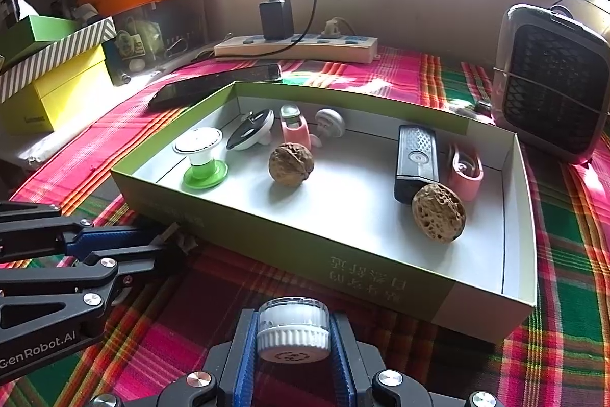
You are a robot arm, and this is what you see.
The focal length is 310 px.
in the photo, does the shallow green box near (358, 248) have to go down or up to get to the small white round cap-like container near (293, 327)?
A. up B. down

B

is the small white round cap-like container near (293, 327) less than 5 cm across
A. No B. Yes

B

